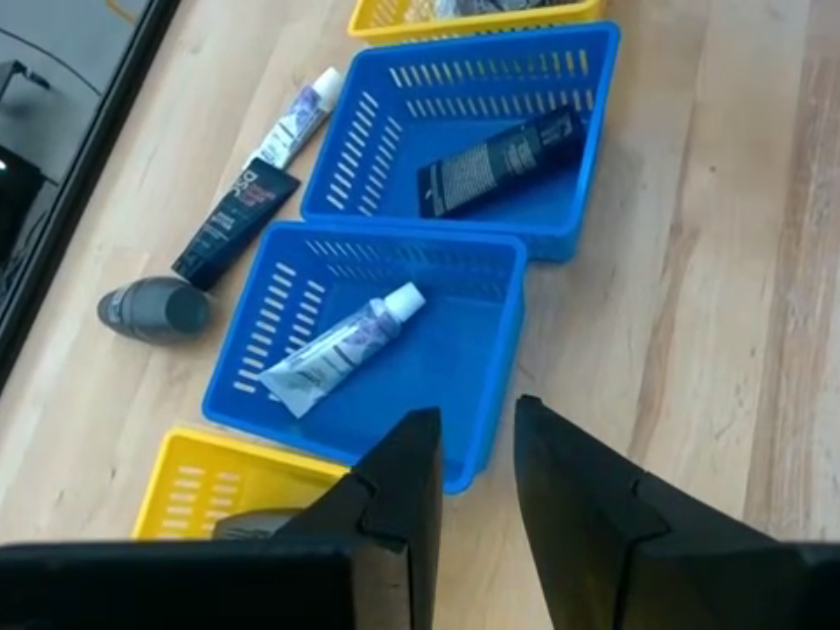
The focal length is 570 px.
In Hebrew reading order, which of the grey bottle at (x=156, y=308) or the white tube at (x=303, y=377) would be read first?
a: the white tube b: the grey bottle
a

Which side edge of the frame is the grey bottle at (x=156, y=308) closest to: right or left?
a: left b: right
a

